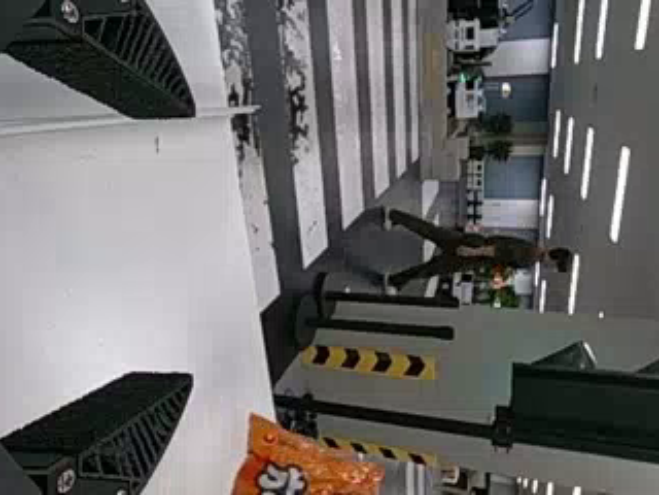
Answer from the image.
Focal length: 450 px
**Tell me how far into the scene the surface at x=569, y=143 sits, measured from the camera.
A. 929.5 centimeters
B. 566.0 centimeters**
A.

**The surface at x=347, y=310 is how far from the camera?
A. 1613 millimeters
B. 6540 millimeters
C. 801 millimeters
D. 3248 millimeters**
D.

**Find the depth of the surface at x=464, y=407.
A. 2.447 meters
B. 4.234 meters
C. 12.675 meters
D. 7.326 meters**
A.

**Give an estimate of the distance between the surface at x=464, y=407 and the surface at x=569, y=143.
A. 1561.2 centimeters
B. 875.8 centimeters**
B.

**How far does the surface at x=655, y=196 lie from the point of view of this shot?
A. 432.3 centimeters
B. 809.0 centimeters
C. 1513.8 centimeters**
A.

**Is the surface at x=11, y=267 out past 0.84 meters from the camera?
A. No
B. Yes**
A.

